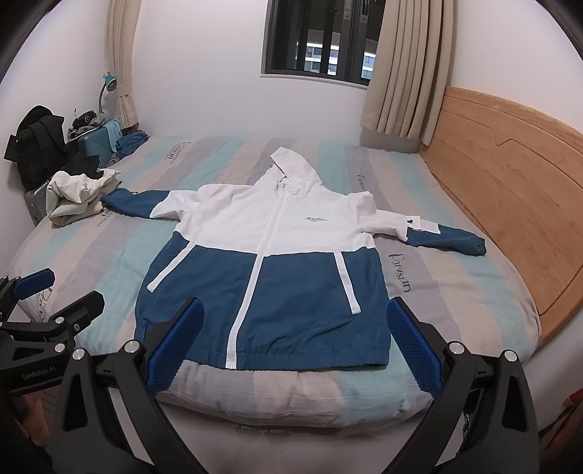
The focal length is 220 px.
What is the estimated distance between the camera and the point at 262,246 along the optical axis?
52.6cm

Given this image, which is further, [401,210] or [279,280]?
[401,210]

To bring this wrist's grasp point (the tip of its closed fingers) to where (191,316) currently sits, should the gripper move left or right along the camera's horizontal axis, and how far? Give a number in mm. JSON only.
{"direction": "left", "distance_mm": 50}

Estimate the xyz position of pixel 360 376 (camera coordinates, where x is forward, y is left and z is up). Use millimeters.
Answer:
(299, -100, -219)

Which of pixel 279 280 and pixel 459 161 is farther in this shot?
pixel 459 161

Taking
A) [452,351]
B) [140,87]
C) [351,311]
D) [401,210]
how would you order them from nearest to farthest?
[452,351], [351,311], [401,210], [140,87]

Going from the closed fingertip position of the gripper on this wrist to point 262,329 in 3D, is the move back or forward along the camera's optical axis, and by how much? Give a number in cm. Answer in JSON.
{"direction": "forward", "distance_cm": 22.1}

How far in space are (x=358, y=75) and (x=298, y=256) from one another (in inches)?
45.08

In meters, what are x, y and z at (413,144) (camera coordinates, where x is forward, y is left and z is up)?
(1.174, -0.720, 0.579)

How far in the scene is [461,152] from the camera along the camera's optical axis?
2.578ft

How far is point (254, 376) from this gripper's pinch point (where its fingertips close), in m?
0.253

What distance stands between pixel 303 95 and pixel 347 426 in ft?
4.436

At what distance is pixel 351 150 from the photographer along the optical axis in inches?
44.52

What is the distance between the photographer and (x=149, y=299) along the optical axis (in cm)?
36.7

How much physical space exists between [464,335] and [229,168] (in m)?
1.001

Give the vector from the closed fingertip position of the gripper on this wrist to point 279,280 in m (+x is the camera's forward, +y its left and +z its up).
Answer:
(0.315, 0.035, -0.047)

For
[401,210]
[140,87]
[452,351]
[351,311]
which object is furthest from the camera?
[140,87]

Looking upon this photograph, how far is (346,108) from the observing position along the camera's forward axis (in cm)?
109.0

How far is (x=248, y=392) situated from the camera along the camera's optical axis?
0.933 feet

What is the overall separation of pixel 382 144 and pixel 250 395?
1.359m

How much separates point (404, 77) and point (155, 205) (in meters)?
1.258

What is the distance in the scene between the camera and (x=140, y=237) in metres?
0.513

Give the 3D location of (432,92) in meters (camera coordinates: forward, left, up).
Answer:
(0.890, -0.757, 0.813)

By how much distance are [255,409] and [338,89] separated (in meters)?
1.345

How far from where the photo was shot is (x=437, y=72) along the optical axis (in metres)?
0.798

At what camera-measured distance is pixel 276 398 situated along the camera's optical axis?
0.282 m

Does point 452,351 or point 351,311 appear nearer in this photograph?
point 452,351
